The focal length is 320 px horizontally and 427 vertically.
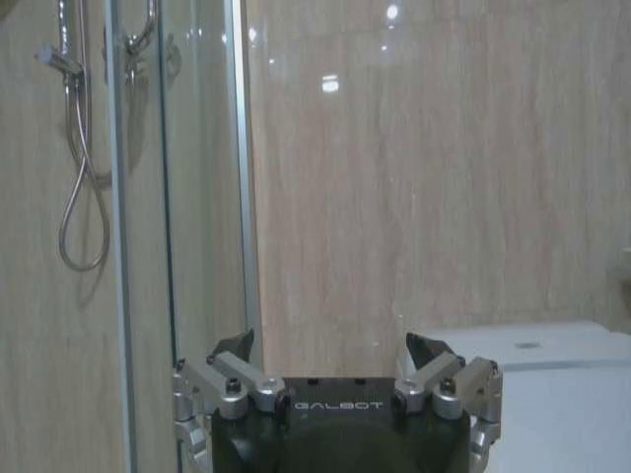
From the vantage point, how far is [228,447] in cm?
11.1

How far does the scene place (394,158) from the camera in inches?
32.85

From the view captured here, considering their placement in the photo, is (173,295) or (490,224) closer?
(173,295)

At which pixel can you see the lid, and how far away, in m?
(558, 389), 0.461 m

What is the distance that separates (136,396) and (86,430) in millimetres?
684

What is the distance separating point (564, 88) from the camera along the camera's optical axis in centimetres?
79.5

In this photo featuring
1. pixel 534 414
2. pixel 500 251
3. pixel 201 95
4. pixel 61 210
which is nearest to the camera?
pixel 534 414

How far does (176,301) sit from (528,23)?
0.97m

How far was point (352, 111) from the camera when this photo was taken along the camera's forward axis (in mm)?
853

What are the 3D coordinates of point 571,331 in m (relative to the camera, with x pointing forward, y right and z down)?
(0.562, 0.458, 0.121)

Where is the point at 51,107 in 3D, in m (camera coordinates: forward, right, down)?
(0.953, -0.786, -0.298)

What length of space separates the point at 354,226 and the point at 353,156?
140 millimetres

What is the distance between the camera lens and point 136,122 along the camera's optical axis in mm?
449

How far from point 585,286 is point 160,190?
0.93 m

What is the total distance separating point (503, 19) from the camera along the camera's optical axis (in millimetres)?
828

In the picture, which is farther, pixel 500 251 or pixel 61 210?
pixel 61 210

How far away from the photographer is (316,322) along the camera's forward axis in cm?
81.8

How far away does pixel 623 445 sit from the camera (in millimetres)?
437
